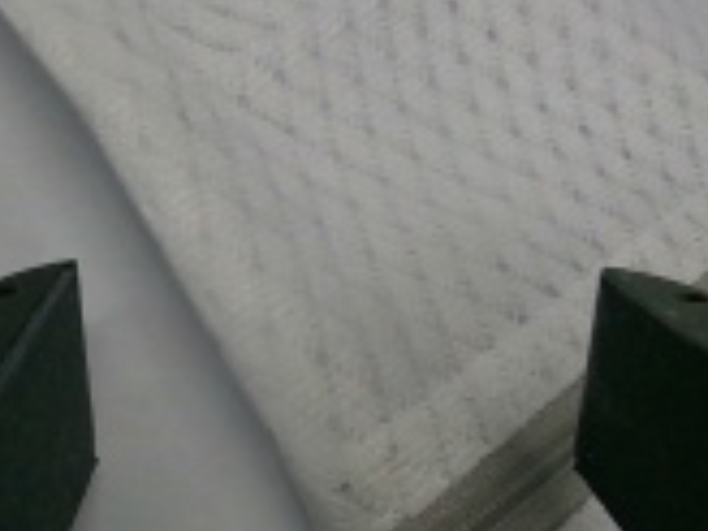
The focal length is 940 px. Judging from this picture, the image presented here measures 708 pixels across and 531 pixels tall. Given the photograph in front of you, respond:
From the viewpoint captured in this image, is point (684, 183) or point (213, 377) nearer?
point (213, 377)

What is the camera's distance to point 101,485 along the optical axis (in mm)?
107

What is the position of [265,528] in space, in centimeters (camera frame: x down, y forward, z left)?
(3.2, 11.2, 1.1)

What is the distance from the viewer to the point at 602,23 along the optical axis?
0.159 metres

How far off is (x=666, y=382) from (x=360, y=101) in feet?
0.211

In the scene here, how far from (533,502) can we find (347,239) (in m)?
0.043

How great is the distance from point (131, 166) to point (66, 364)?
0.134ft

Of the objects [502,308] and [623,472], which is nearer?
[623,472]

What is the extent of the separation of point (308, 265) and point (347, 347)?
0.040ft

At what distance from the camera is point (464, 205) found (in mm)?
138

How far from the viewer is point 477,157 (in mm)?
142

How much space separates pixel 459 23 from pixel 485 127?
0.057 feet

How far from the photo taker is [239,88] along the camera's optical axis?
0.132 meters

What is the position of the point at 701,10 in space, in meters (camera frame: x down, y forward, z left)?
(-0.043, 0.169, -0.058)

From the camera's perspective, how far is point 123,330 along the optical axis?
4.52 inches

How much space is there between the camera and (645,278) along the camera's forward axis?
0.104 meters

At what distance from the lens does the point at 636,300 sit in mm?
98

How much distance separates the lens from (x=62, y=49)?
0.409ft

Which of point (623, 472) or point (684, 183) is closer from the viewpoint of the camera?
point (623, 472)

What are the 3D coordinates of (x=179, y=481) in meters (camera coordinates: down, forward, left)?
(0.026, 0.110, 0.021)

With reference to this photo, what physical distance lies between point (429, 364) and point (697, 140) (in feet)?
0.208
